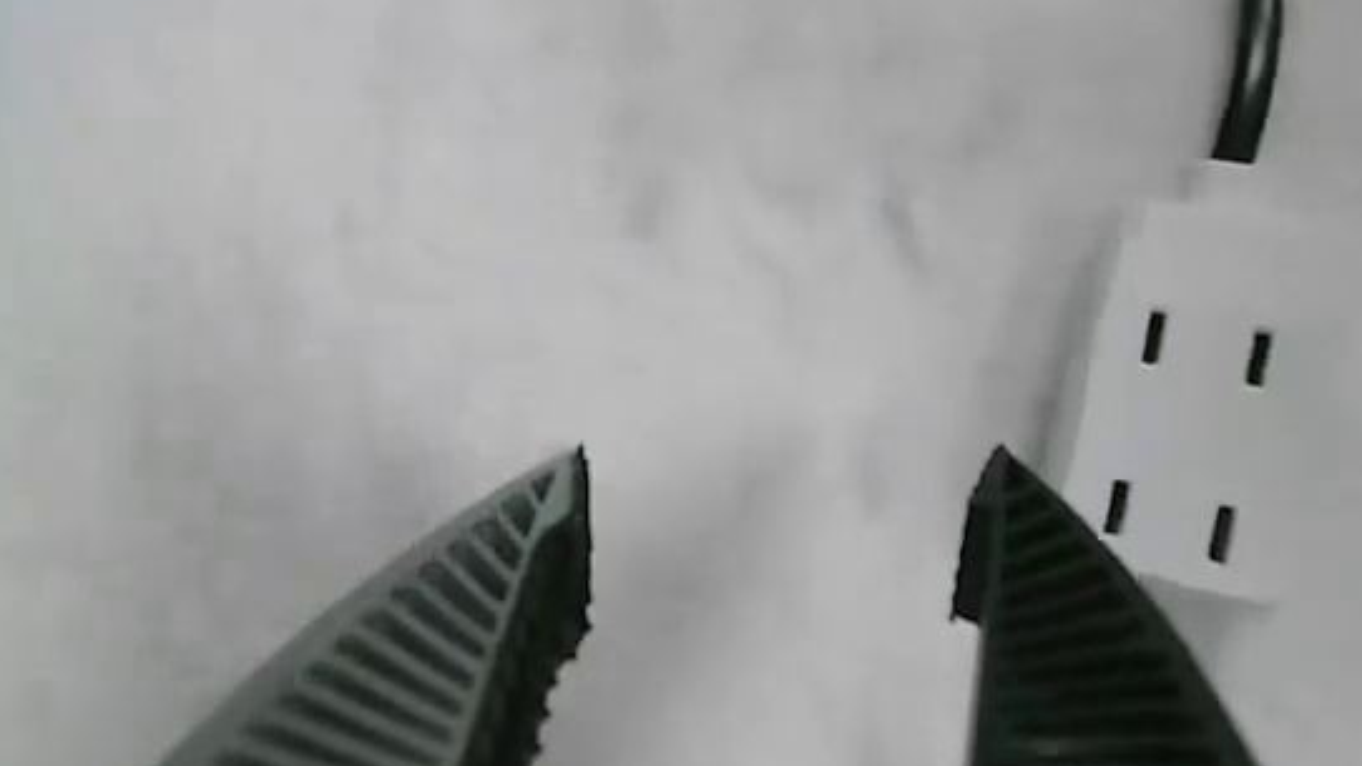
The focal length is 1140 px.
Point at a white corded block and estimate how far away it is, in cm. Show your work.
Pixel: (1194, 423)
Opposite edges: (1155, 578), (1255, 189)
Apparent span = sqrt((1255 - 1155)^2 + (578 - 189)^2) = 402 px
Real span ≈ 5.0 cm
Distance = focal length * real span / apparent span = 1140 * 5.0 / 402 = 14.2 cm
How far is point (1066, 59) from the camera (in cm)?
14.7
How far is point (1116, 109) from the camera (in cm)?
14.6
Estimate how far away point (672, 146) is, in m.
0.160
